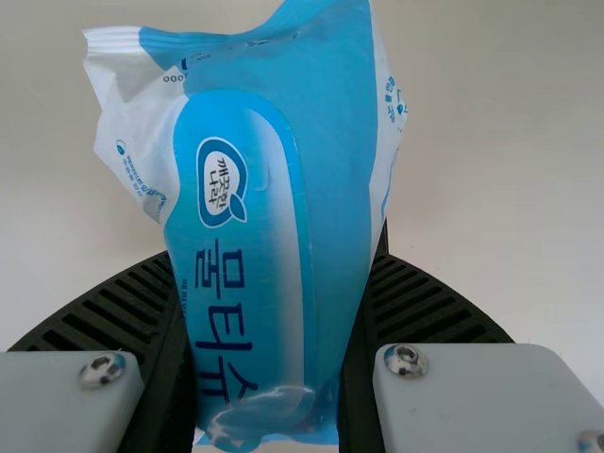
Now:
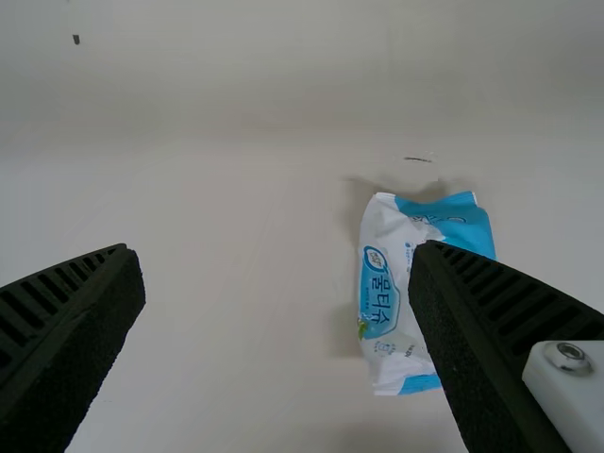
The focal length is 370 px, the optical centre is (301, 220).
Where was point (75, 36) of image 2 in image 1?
out of view
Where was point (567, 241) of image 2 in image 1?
[586, 197]
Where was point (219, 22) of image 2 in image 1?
out of view
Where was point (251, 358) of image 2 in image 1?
hidden
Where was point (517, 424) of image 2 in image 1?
on the gripper
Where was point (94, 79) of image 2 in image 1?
out of view
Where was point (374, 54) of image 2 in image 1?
out of view
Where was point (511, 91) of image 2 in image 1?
out of view
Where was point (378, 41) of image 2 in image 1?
out of view
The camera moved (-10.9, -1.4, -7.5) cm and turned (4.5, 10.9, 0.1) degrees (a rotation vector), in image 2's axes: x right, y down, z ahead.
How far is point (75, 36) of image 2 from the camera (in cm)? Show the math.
Same point in image 1: out of view, so can't triangulate
Estimated depth ≈ 24.3 cm
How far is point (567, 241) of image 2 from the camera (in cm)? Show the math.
Same point in image 1: (586, 197)
Lens distortion: small
With the camera's turn undone = (586, 197) rotated by (-4.5, -10.9, -0.1) degrees = (487, 227)
Shift in x = 487 - 567 = -80 px
Pixels from centre = 487 - 301 = 186 px
Depth = (focal length × move right - pixels from centre × move ahead) / shift = (370 × (-10.9) - 186 × (-7.5)) / (-80) = (-4033 - (-1395)) / (-80) = -2638 / (-80) = 33.0 cm
